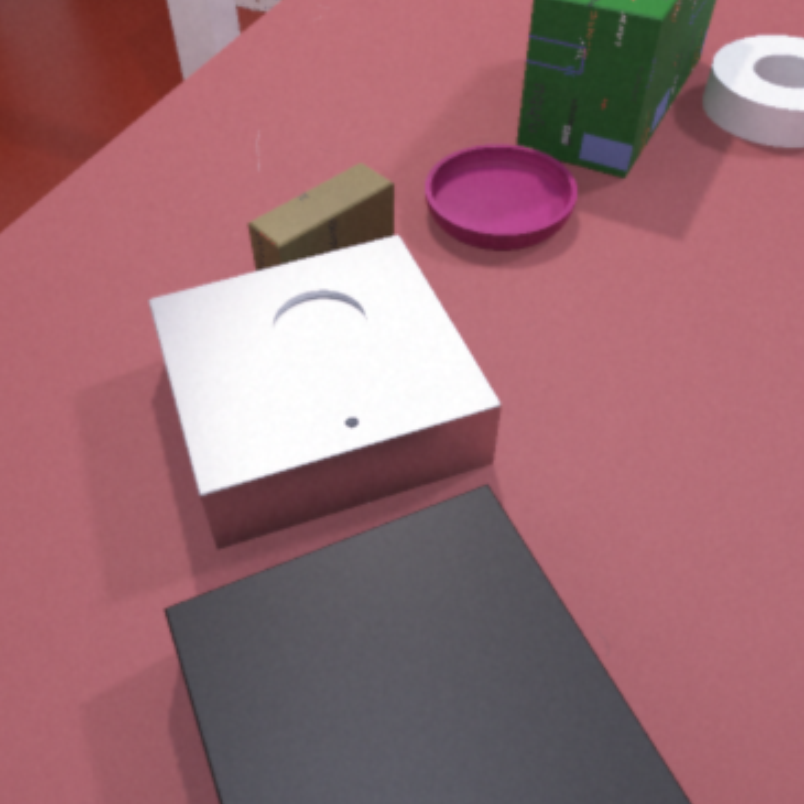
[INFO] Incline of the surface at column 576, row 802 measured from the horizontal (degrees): 0
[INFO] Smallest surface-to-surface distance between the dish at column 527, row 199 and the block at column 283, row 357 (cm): 3.7
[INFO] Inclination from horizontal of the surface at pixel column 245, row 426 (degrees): 0
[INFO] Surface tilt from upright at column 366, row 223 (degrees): 0
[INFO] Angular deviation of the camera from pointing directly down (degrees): 40
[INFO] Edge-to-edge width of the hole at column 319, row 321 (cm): 3.2
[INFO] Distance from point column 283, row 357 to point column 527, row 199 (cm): 15.2
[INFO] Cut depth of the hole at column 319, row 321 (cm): 0.3
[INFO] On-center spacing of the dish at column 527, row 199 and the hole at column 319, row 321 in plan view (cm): 12.0
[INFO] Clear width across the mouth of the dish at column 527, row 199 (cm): 5.9
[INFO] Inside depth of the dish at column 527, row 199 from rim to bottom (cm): 0.9
